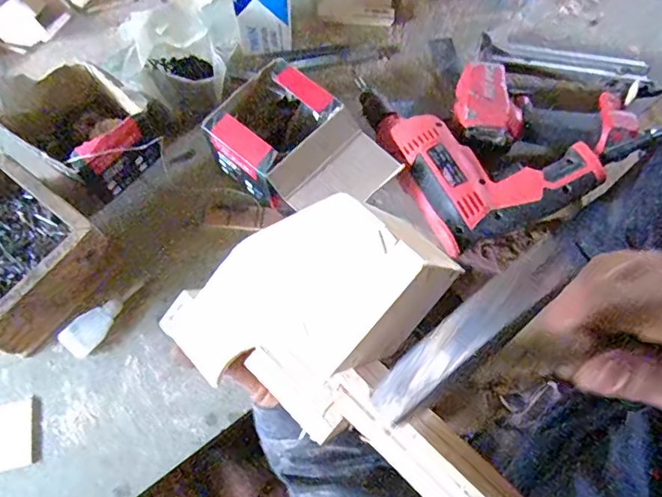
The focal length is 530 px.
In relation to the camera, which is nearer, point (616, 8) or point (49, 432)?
point (49, 432)

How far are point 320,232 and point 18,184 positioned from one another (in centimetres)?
44.3

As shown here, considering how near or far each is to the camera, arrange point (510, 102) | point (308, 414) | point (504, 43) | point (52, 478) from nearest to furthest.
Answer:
point (308, 414) < point (52, 478) < point (510, 102) < point (504, 43)

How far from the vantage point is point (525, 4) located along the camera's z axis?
68.5 cm

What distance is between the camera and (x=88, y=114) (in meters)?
0.59

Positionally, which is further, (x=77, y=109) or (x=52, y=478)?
(x=77, y=109)

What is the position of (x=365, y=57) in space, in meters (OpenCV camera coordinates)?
(0.043, -0.238, 0.659)

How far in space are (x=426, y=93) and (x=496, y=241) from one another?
9.18 inches

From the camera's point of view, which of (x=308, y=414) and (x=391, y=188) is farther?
(x=391, y=188)

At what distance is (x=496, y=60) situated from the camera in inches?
24.17

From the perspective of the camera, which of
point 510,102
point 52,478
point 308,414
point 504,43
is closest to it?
point 308,414

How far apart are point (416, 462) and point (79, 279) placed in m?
0.41

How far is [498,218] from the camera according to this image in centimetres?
52.0

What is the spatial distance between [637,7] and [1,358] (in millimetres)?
859

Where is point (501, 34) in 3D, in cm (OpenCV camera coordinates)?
(21.1, -26.6, 65.8)

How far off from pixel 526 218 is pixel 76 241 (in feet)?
1.44

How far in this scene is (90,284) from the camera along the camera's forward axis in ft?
1.72

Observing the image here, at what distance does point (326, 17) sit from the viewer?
0.67m

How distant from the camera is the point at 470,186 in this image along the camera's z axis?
20.88 inches

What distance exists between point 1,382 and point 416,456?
462mm

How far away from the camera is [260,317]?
22.9 centimetres

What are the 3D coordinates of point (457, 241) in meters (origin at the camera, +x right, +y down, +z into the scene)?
(0.126, -0.007, 0.526)

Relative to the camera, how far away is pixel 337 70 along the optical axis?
0.63 m
